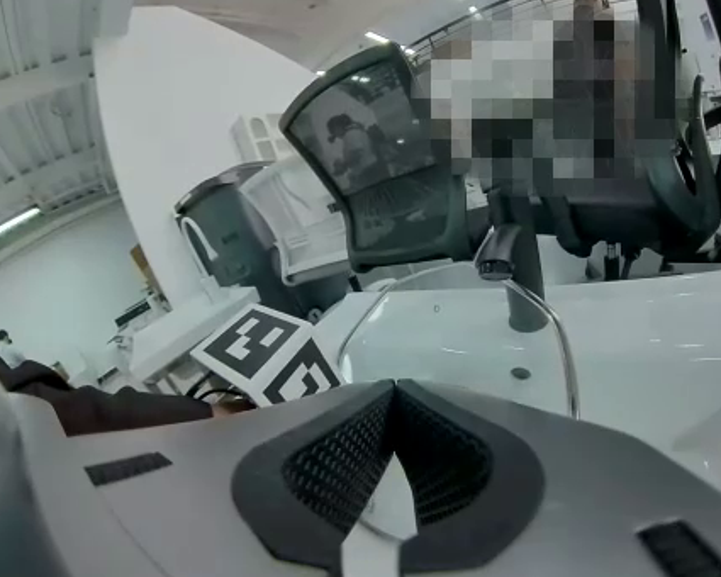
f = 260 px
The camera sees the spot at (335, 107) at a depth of 586 mm.
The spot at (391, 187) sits 743 mm from the camera.
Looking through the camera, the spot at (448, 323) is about 321 mm away.
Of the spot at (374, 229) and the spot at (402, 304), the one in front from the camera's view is the spot at (402, 304).
